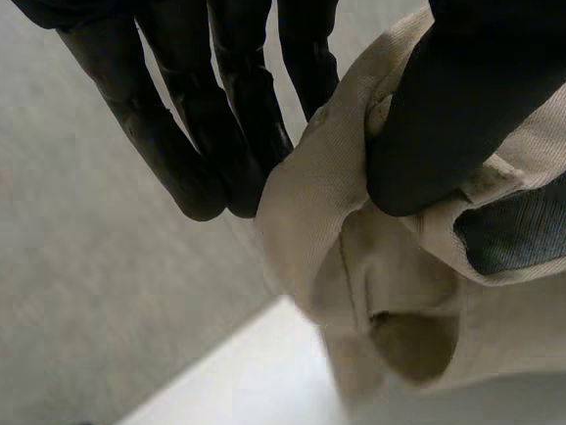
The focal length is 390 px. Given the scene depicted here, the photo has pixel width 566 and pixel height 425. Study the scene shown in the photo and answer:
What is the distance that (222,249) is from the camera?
65.0 cm

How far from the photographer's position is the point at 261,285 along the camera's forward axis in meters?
0.68

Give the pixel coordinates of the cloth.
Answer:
(373, 274)

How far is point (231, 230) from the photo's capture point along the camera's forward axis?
652 millimetres

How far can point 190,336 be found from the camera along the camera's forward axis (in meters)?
0.65

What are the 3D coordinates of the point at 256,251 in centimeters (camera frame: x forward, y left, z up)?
(67.1, 4.6, -6.8)

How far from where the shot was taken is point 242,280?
664mm

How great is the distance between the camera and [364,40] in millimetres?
697

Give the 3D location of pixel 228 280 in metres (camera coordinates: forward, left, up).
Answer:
(0.655, 0.092, -0.116)

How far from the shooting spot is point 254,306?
686 mm

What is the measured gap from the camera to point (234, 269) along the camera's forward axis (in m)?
0.66
